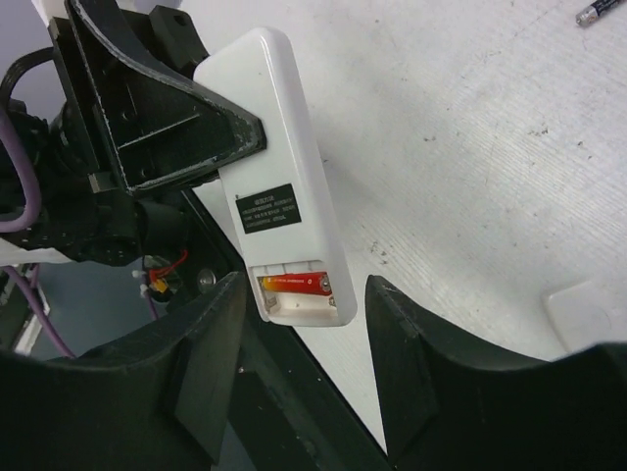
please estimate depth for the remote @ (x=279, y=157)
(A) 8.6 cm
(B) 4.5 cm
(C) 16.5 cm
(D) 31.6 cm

(C)

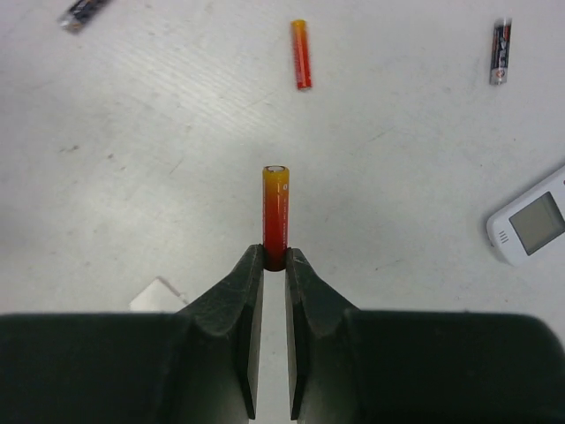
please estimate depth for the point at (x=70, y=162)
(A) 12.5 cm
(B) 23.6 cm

(B)

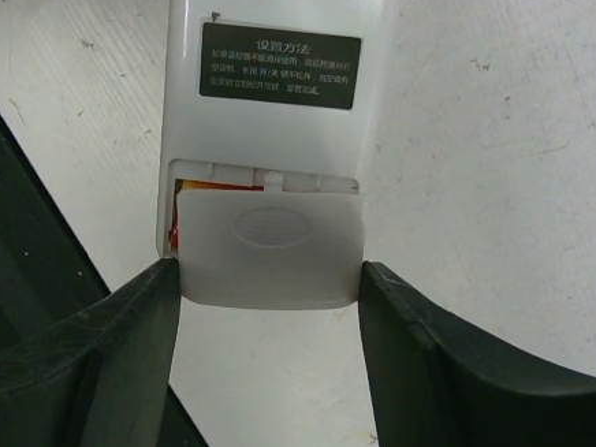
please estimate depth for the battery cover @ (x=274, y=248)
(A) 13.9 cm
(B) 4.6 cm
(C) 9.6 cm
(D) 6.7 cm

(A)

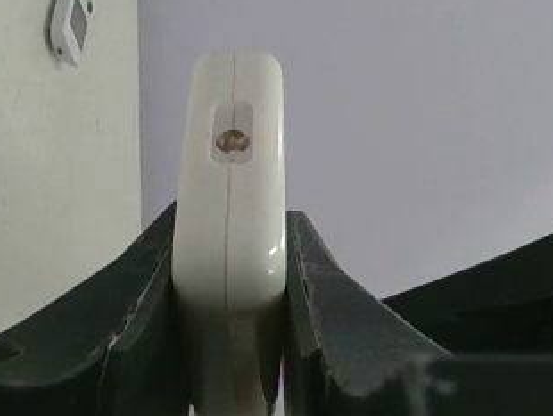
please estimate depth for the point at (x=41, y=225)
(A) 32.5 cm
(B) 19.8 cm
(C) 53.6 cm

(C)

